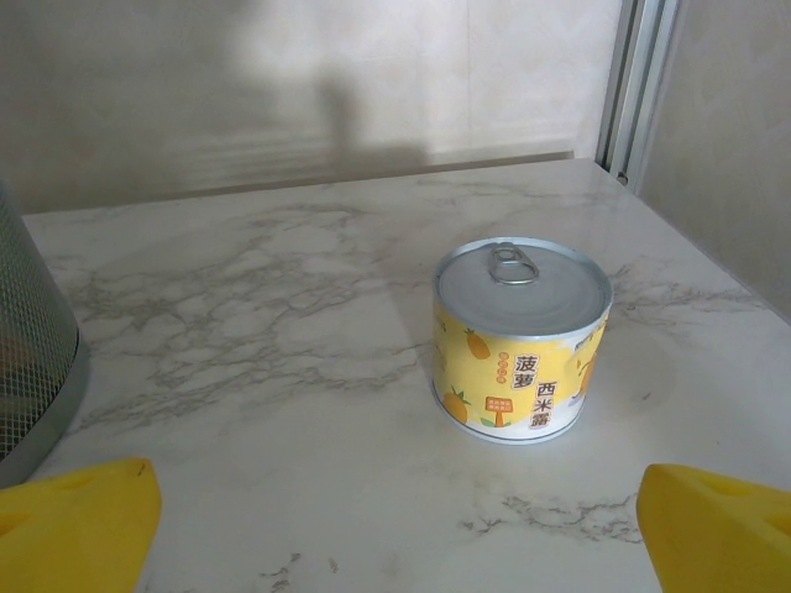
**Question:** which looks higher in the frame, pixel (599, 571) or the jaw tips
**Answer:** The jaw tips are higher in the frame.

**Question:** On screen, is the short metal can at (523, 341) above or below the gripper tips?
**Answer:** In the photo, the short metal can at (523, 341) is above the gripper tips.

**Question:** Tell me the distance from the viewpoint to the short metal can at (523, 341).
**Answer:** It's roughly 17.9 cm from the lens.

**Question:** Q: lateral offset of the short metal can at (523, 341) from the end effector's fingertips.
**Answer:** 4.6 cm right or so.

